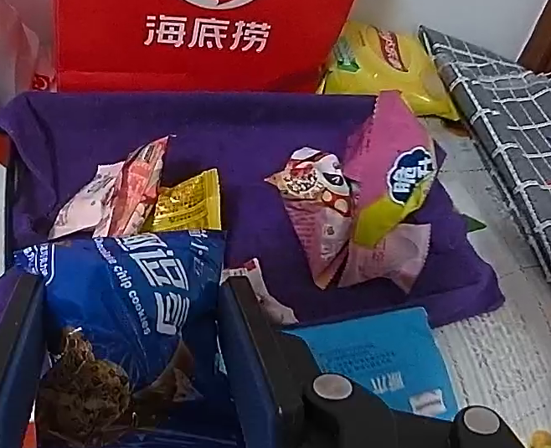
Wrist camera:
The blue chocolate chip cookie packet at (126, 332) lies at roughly 11 centimetres from the camera.
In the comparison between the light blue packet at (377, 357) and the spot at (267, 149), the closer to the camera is the light blue packet at (377, 357).
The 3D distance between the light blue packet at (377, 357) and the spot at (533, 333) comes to 22 centimetres.
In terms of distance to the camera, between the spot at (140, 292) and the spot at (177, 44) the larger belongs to the spot at (177, 44).
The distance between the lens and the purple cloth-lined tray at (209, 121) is 42 centimetres.
